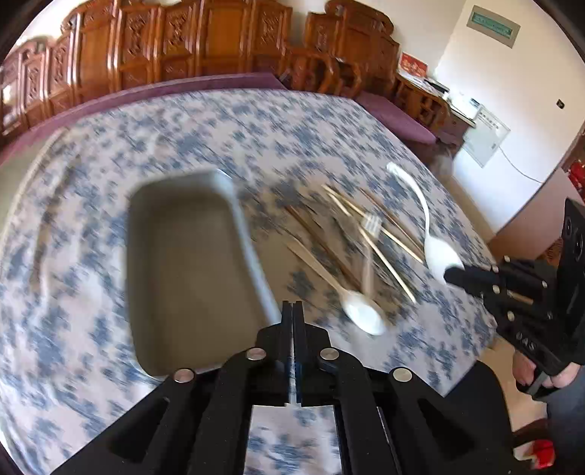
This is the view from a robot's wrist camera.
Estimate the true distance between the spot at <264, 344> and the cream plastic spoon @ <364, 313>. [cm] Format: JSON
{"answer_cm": 17}

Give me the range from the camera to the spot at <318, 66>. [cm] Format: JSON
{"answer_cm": 76}

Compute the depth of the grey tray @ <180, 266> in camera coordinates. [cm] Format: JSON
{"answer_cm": 23}

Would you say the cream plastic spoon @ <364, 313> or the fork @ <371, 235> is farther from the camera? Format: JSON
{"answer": "fork"}

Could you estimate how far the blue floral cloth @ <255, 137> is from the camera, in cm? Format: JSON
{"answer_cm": 41}

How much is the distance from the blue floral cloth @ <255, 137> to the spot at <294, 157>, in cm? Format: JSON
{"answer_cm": 9}

